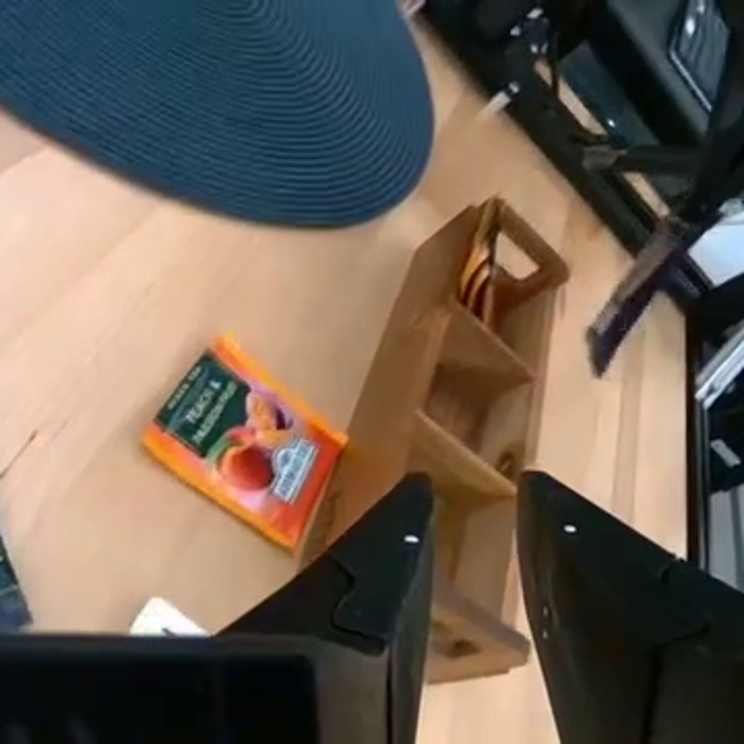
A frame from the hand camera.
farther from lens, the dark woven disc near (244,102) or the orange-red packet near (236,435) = The dark woven disc.
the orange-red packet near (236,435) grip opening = 7.5 cm.
